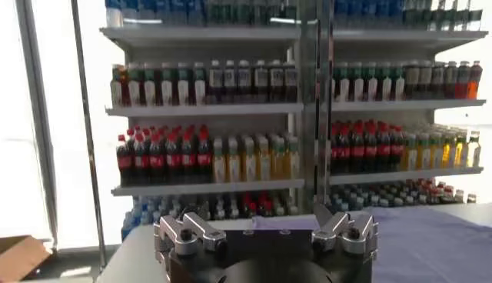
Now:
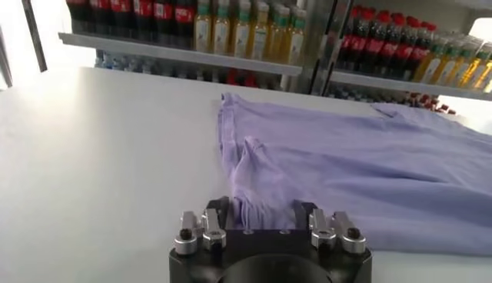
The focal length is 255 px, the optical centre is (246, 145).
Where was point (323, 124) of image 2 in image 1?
hidden
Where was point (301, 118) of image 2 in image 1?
hidden
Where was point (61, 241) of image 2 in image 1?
out of view
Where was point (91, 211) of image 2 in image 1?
out of view
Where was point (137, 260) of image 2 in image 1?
out of view
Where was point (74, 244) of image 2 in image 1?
out of view
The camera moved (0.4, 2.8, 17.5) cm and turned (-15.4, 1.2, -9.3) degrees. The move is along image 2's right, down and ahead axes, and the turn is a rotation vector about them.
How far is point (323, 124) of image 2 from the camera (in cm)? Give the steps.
Same point in image 1: hidden, so can't triangulate
Depth ≈ 40.2 cm
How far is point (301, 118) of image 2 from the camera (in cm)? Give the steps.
Same point in image 1: hidden, so can't triangulate
Depth ≈ 40.7 cm
